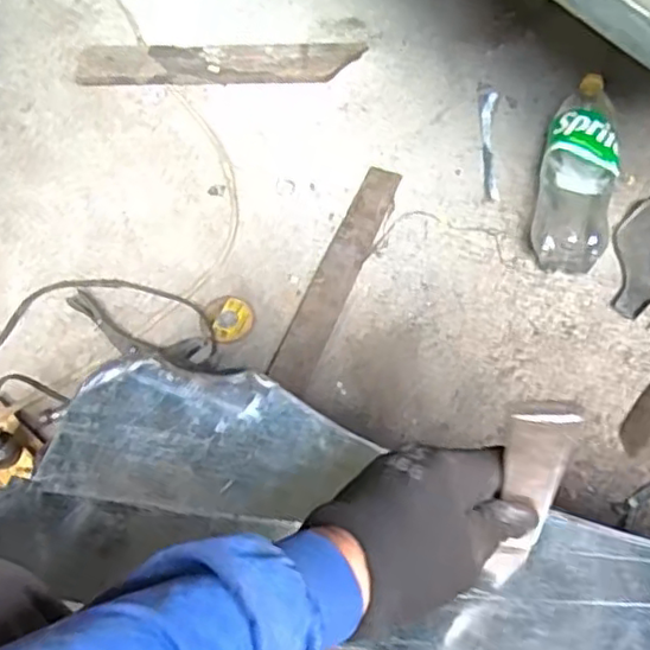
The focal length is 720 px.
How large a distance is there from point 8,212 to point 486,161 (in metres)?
0.70

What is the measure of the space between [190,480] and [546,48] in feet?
3.23

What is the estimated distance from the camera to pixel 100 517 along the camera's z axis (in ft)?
1.67

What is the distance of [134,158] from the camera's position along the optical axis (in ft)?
3.58

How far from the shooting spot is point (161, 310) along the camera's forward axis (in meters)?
0.95

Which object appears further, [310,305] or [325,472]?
[310,305]

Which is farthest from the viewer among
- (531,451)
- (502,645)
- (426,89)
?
(426,89)

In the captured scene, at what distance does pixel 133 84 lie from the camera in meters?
1.16

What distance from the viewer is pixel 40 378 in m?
0.91

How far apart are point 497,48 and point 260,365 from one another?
695 millimetres

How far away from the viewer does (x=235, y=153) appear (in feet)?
3.55

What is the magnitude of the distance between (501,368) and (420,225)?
0.24 m

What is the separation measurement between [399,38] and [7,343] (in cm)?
79.1

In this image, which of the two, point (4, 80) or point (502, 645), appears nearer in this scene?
point (502, 645)

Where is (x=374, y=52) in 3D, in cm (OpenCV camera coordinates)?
(8.1, -45.0, 120.0)

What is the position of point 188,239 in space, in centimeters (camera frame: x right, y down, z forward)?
(-19.0, -11.9, 100.4)

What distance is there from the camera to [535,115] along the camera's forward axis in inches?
43.82

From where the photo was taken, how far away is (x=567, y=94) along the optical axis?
1121mm

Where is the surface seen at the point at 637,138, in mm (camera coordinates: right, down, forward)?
(471, -282, 1092)

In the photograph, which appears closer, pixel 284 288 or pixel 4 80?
pixel 284 288

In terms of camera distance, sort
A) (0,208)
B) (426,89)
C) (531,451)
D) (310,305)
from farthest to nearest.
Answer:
(426,89) > (0,208) > (310,305) > (531,451)

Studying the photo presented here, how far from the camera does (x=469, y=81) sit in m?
1.17

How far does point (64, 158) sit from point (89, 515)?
0.73 meters
